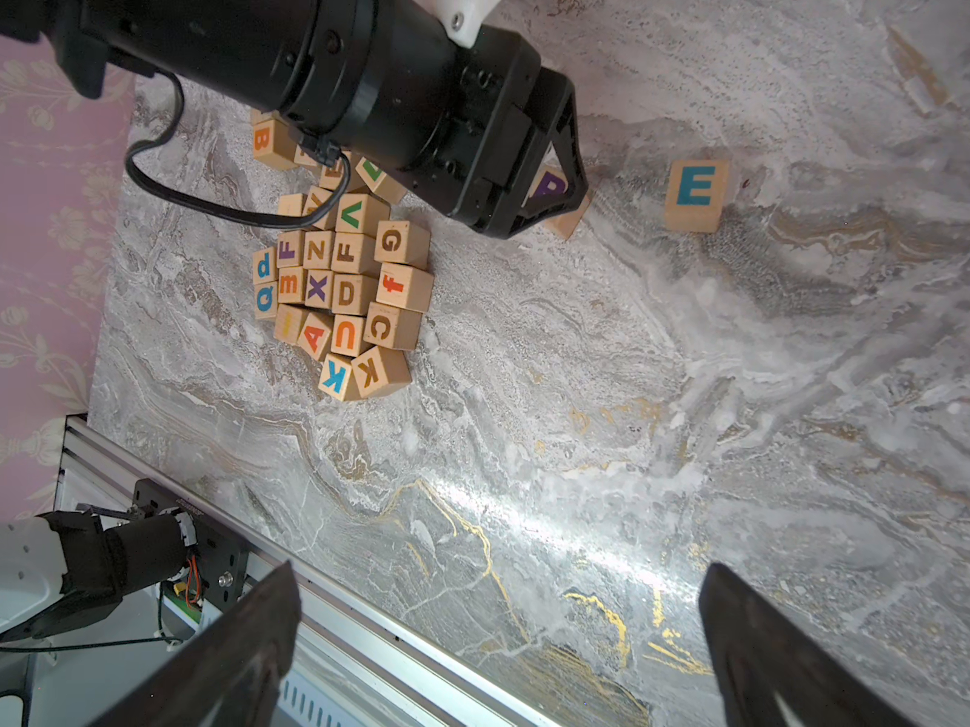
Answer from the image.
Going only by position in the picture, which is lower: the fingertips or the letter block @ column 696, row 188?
the fingertips
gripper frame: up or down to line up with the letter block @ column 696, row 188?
up
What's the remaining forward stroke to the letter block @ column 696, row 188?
roughly 7.1in
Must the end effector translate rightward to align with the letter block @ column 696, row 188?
yes
